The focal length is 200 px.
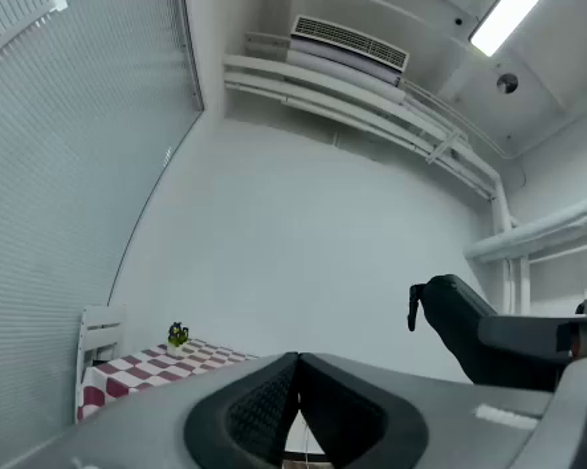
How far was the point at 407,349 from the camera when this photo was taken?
127.8cm

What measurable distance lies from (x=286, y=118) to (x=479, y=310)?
2.06 m

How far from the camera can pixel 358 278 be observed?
1.40 metres

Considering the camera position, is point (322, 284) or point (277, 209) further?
point (277, 209)

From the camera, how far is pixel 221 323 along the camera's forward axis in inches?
46.02

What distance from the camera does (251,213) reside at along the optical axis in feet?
4.73

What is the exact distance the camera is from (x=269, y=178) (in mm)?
1561

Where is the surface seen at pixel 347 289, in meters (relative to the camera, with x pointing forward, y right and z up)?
(1.367, 0.391, -0.391)

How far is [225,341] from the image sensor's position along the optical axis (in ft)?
3.73

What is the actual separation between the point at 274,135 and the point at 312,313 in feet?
4.95

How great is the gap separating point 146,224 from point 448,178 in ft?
9.49

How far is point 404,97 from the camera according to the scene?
1404 millimetres

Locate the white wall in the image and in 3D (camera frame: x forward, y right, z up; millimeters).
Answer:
[310,227], at (1477, 127, 55)

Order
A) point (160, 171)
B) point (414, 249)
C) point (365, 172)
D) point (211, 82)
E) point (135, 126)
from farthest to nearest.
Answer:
point (365, 172) > point (414, 249) > point (211, 82) > point (160, 171) > point (135, 126)

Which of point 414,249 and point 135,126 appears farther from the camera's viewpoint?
point 414,249

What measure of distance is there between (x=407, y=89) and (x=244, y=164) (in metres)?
1.60

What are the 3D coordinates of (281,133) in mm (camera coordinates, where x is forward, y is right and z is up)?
(1736, -108, 919)

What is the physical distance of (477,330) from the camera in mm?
121
